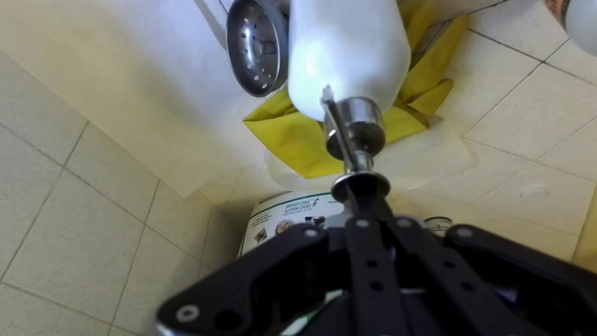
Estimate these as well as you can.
The 3D distance between point (268,200) and point (586,279) comes to forty-four centimetres.
In this image, the depth of point (268,200) is roughly fifty-two centimetres.
The camera's distance to point (563,32) comes out to thirty-two centimetres.
The estimated depth of point (371,42) from the camera is nineteen centimetres.
